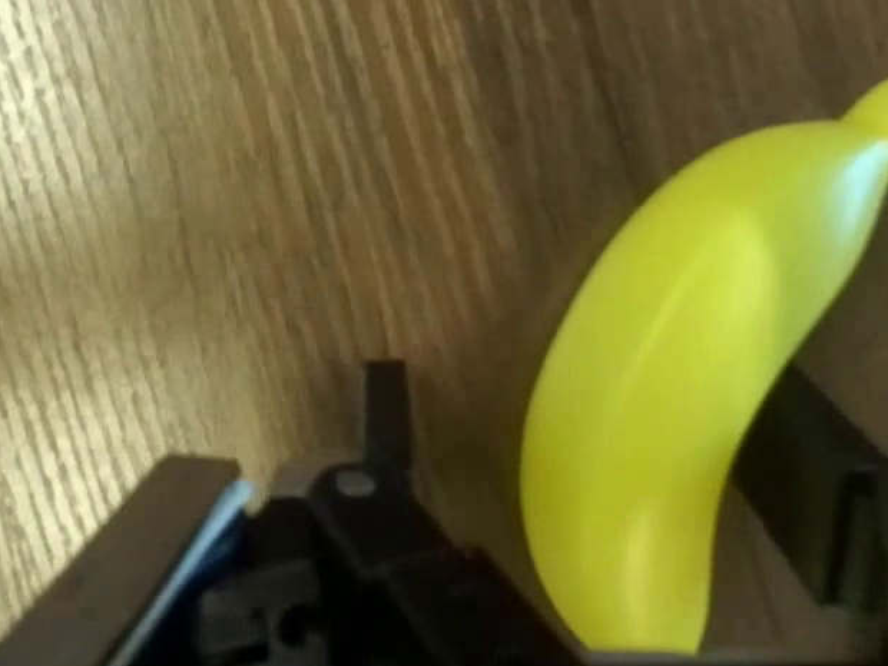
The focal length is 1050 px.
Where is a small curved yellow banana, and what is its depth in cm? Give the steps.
Pixel: (724, 268)
Edges: (560, 610), (828, 120)
Size in the image = sqrt((828 - 560)**2 + (610 - 120)**2) = 559 px
True size ~ 8.5 cm
Distance = focal length * true size / size in the image = 1050 * 8.5 / 559 = 16.0 cm
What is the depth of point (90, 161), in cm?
17.6
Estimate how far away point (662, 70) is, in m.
0.176
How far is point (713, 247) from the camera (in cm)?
15.1
